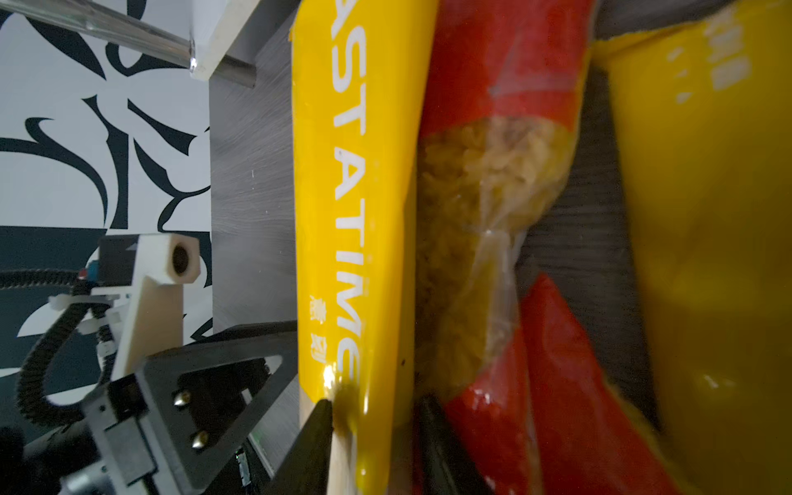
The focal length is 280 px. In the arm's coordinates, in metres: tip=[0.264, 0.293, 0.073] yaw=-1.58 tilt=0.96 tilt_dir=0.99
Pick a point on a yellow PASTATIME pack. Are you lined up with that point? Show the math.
Yellow PASTATIME pack: at (355, 192)
Spot straight below the gripper: (383, 408)
Error right in the picture ~ 0.003 m
Error up in the picture ~ 0.067 m
Picture right, in the arm's axes = (cos(yaw), sin(yaw)) = (cos(-1.58), sin(-1.58)) = (-0.009, -1.000)
Picture up, in the arm's axes = (-sin(yaw), cos(yaw)) = (1.000, -0.009)
Move = error right * picture right + error up * picture up = 0.003 * (-0.009, -1.000) + 0.067 * (1.000, -0.009) = (0.067, -0.004) m
Goal = tip + move = (0.264, 0.293) + (0.067, -0.004) = (0.331, 0.289) m
Distance to move = sqrt(0.067**2 + (-0.004)**2) = 0.067 m
Lined up (within 0.02 m)? 0.067 >= 0.02, so no
